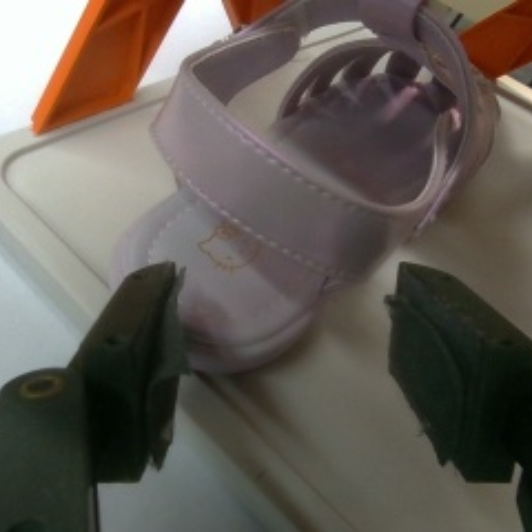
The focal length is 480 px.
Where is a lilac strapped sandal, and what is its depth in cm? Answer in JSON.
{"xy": [307, 209], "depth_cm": 9.0}
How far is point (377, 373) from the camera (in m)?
0.134
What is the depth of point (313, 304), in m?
0.125
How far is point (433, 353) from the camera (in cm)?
8.4
